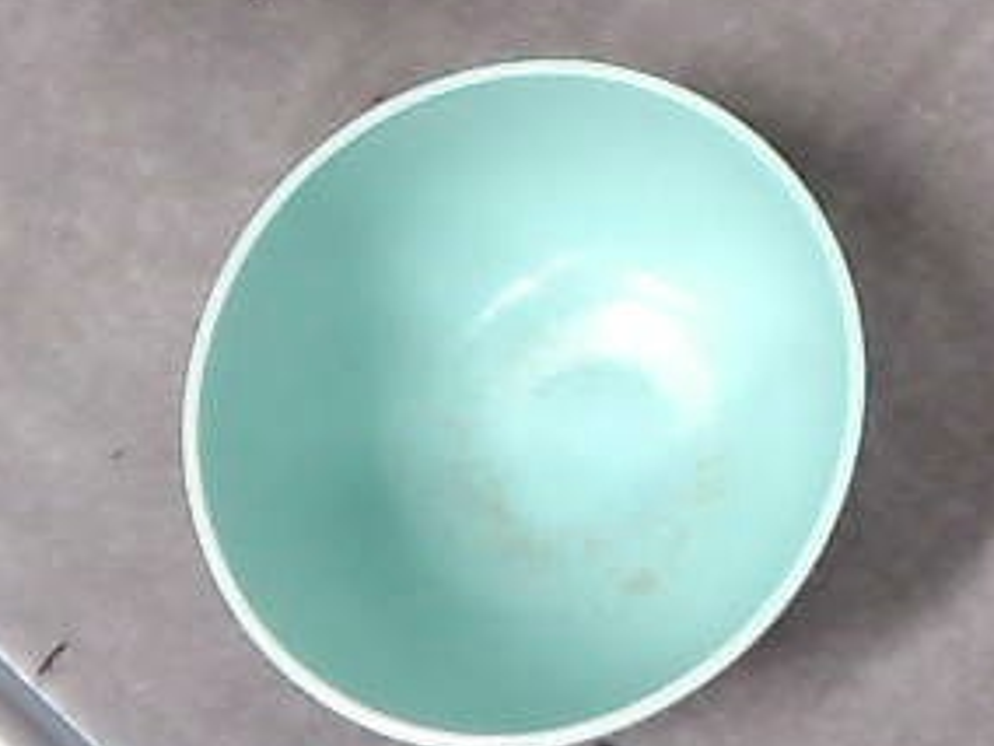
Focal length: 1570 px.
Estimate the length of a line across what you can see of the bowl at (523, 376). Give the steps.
True size ≈ 11.8 cm
Opposite edges: (187, 406), (862, 406)
Size in pixels = 862 - 187 = 675 px
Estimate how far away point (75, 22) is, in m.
0.379
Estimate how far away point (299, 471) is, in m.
0.298
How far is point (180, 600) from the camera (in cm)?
33.6
